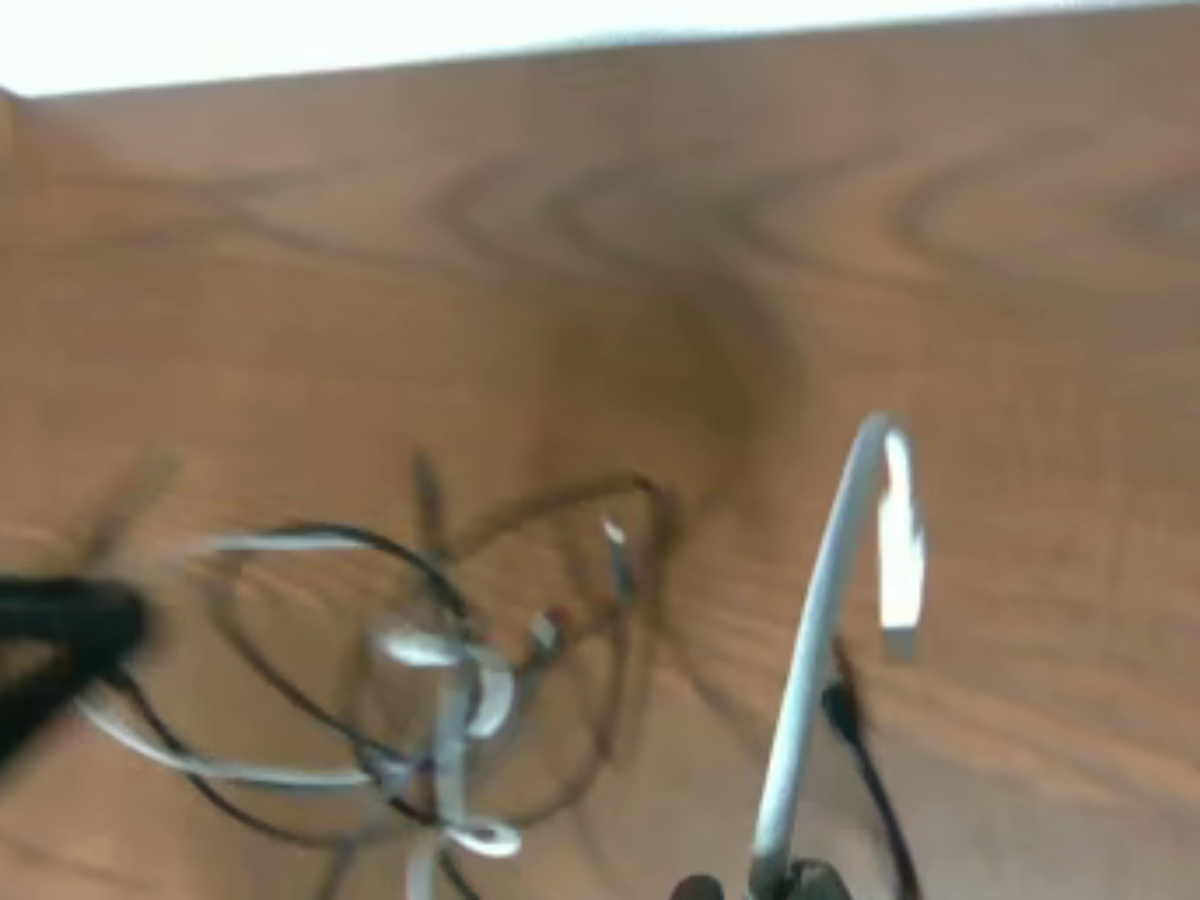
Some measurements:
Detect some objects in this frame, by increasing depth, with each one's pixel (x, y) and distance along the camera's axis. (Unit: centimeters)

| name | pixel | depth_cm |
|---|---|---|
| black cable | [610, 705] | 56.0 |
| black cable | [225, 576] | 70.2 |

